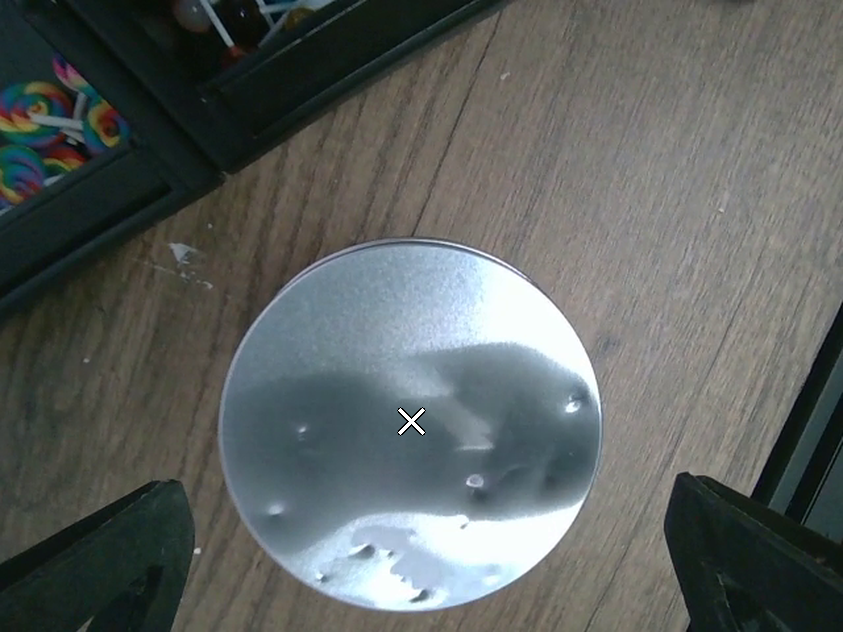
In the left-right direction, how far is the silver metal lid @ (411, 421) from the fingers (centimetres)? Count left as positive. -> 0.4
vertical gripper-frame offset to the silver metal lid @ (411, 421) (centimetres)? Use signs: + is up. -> 0.5
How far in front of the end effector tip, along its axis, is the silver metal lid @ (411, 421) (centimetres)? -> 2.0
